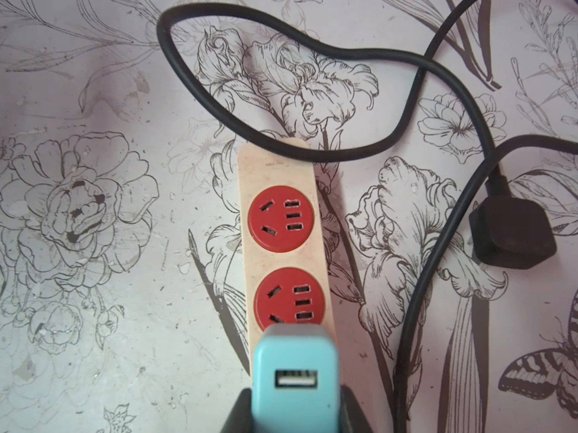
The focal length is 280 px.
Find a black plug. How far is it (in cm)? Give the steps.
Position in the image: (511, 230)
Edge pixels: (484, 263), (533, 202)
Apparent span = √((533 − 484)² + (263 − 202)²) = 78 px
Physical span ≈ 4.2 cm
Depth = focal length × physical span ÷ apparent span = 280 × 4.2 ÷ 78 = 15.1 cm
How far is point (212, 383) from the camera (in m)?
0.166
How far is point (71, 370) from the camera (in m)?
0.166
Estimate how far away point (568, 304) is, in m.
0.181
